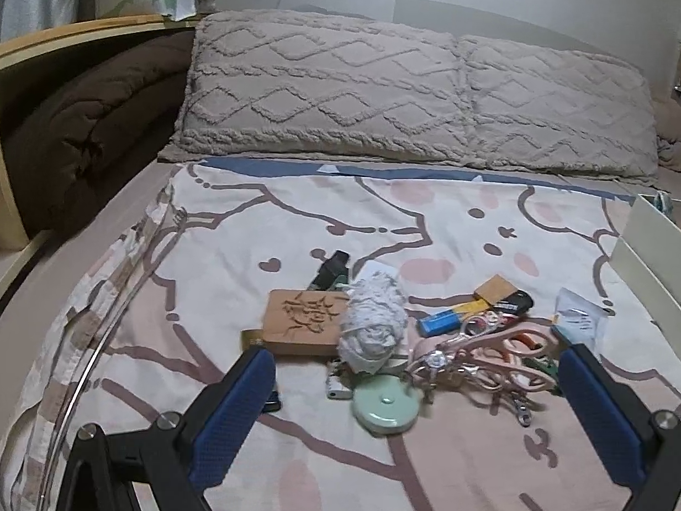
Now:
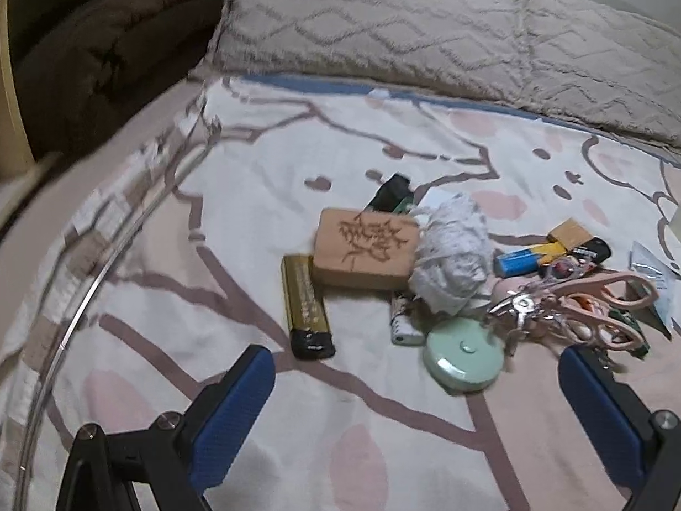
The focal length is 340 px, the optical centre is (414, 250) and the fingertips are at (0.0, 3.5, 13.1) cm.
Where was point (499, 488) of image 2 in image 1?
[414, 510]
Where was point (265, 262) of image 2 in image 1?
[226, 337]
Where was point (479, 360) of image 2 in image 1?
[397, 409]
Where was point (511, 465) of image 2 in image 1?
[425, 493]
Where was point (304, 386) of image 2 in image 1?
[258, 432]
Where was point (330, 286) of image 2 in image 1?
[278, 354]
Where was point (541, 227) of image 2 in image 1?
[468, 286]
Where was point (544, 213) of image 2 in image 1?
[472, 272]
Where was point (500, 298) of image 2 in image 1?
[418, 356]
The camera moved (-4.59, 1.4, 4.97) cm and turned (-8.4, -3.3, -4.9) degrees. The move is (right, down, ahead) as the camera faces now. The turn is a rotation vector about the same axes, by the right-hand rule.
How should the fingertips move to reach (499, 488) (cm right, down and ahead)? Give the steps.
In image 1: (414, 510)
Lens distortion: too large to triangulate
Depth by eye ≈ 14.0 cm
Right of the camera ≈ 4.4 cm
Down from the camera ≈ 12.2 cm
From the fingertips = (right, down, depth) - fingertips = (4.4, 12.2, 14.0) - (0.0, 3.5, 13.1) = (4.4, 8.7, 0.9) cm
Is that point where the fingertips would close? no
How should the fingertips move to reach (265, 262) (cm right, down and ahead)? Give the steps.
In image 1: (226, 337)
Lens distortion: too large to triangulate
Depth by eye ≈ 21.7 cm
Right of the camera ≈ -10.2 cm
Down from the camera ≈ 0.8 cm
From the fingertips = (right, down, depth) - fingertips = (-10.2, 0.8, 21.7) - (0.0, 3.5, 13.1) = (-10.2, -2.7, 8.6) cm
Is that point where the fingertips would close? no
